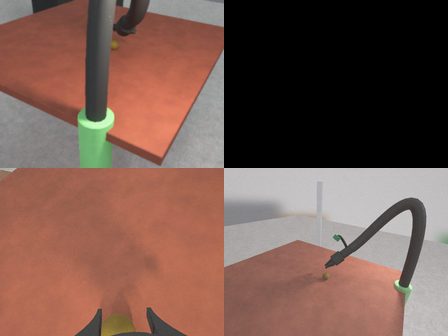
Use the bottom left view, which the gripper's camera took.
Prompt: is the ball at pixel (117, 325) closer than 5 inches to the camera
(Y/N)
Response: N

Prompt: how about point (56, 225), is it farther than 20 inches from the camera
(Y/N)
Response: N

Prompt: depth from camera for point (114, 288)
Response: Approx. 9.6 inches

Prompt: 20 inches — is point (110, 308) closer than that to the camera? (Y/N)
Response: Y

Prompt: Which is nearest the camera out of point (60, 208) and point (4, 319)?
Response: Point (4, 319)

